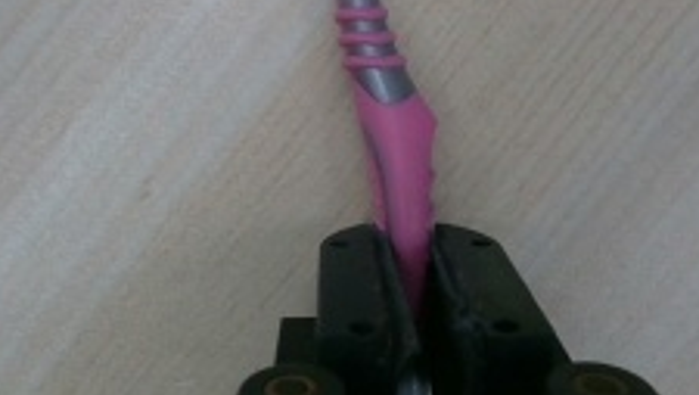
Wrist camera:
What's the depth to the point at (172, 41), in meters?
0.108
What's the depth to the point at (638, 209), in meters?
0.113
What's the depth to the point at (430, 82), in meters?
0.110
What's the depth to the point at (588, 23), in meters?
0.110
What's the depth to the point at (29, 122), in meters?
0.108
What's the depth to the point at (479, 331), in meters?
0.072
